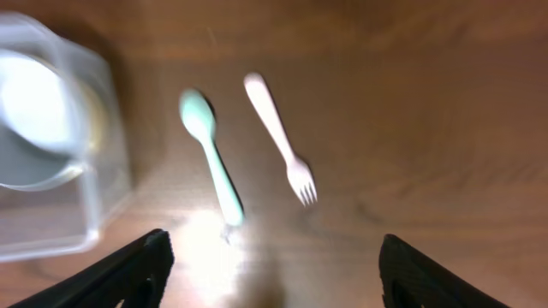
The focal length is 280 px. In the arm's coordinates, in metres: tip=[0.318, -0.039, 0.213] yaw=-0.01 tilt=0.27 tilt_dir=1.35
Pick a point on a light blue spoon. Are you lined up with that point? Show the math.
Light blue spoon: at (197, 114)
Spot straight below the gripper: (260, 151)
Error right in the picture ≈ -0.067 m
Error up in the picture ≈ 0.042 m
Picture right, in the arm's axes = (cos(yaw), sin(yaw)) = (cos(-0.01), sin(-0.01)) = (1.000, -0.010)
Picture up, in the arm's axes = (-sin(yaw), cos(yaw)) = (0.010, 1.000)
Move = error right × picture right + error up × picture up = -0.067 × (1.000, -0.010) + 0.042 × (0.010, 1.000) = (-0.067, 0.043) m
New position = tip + move = (0.318, -0.039) + (-0.067, 0.043) = (0.251, 0.004) m
Distance to move = √((-0.067)² + 0.043²) = 0.080 m
Lined up (within 0.02 m)? 0.080 ≥ 0.02, so no
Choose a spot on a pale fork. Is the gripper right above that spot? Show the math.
Pale fork: at (300, 174)
Spot straight below the gripper: (260, 151)
Error right in the picture ≈ 0.045 m
Error up in the picture ≈ -0.025 m
Picture right, in the arm's axes = (cos(yaw), sin(yaw)) = (cos(-0.01), sin(-0.01)) = (1.000, -0.010)
Picture up, in the arm's axes = (-sin(yaw), cos(yaw)) = (0.010, 1.000)
Move = error right × picture right + error up × picture up = 0.045 × (1.000, -0.010) + (-0.025) × (0.010, 1.000) = (0.045, -0.025) m
New position = tip + move = (0.318, -0.039) + (0.045, -0.025) = (0.363, -0.064) m
Distance to move = √(0.045² + (-0.025)²) = 0.051 m
Lined up (within 0.02 m)? 0.051 ≥ 0.02, so no
